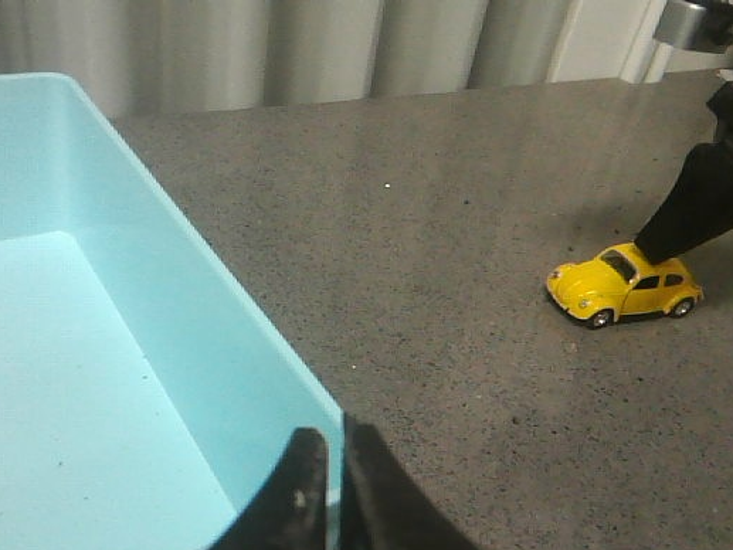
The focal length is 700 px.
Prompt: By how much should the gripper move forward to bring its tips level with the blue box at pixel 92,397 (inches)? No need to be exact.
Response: 8

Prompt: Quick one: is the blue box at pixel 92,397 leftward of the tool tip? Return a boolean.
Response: True

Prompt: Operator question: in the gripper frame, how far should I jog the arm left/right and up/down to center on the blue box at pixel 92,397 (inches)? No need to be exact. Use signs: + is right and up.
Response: (-4, -3)

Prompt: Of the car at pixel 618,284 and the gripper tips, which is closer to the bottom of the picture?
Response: The gripper tips

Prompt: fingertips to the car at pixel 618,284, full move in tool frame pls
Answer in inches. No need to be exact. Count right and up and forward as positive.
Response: (7, -3, 13)

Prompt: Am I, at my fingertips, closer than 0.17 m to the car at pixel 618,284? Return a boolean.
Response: False

